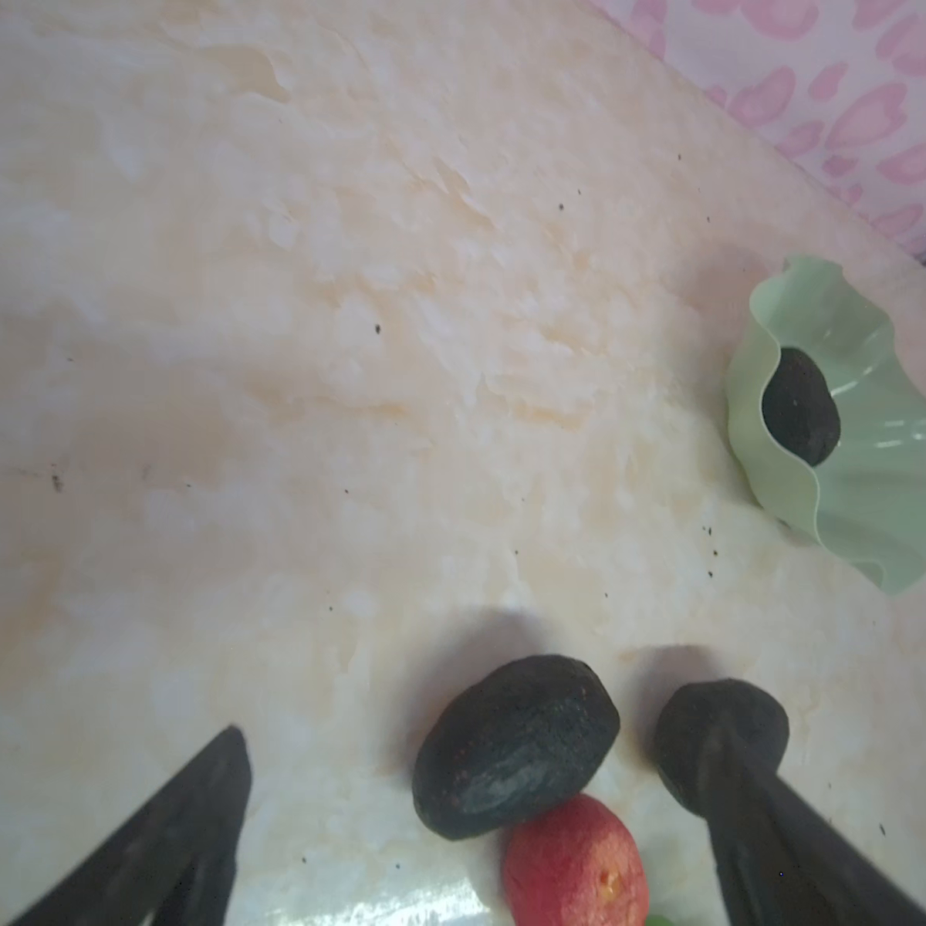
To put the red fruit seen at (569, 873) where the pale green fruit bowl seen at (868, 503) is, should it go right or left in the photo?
right

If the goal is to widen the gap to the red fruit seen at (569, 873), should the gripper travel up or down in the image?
up

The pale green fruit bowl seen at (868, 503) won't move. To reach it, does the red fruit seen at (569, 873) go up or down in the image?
up

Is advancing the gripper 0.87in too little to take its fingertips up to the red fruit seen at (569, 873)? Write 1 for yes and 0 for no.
1

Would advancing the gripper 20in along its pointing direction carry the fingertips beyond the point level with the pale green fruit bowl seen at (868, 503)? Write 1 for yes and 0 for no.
1

